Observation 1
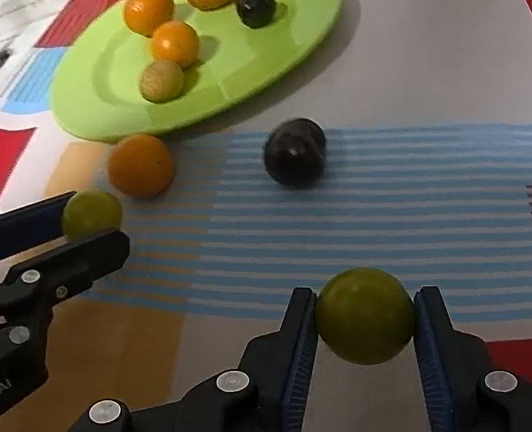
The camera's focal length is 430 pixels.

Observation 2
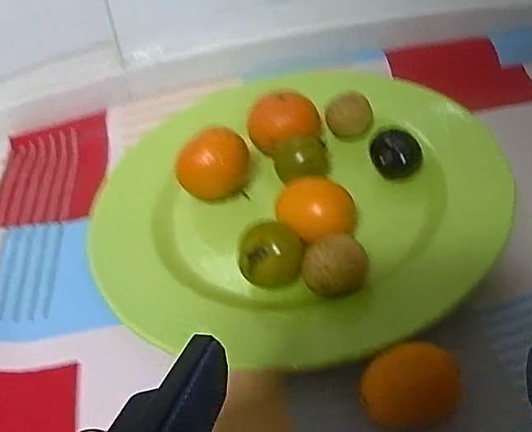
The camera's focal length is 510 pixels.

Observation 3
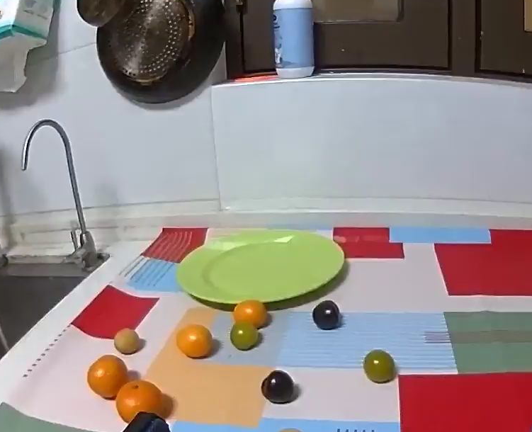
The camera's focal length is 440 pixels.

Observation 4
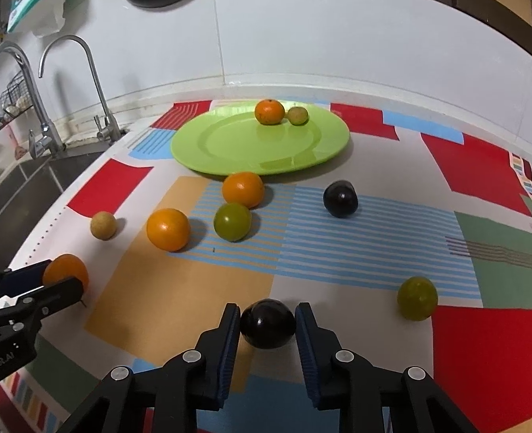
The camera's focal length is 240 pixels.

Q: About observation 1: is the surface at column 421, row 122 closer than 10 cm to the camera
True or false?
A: false
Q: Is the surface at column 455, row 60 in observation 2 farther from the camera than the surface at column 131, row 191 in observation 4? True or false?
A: true
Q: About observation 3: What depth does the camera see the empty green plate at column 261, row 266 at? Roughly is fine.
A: roughly 58 cm
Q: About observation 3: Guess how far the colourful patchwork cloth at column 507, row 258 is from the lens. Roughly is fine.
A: roughly 54 cm
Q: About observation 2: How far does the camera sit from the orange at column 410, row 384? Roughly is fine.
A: roughly 15 cm
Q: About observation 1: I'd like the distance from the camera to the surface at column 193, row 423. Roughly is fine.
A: roughly 7 cm
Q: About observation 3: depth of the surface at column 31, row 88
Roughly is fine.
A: roughly 72 cm
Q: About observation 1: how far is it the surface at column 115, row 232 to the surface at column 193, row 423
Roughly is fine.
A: roughly 11 cm
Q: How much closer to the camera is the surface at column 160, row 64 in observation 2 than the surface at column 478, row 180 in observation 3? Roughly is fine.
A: 26 cm
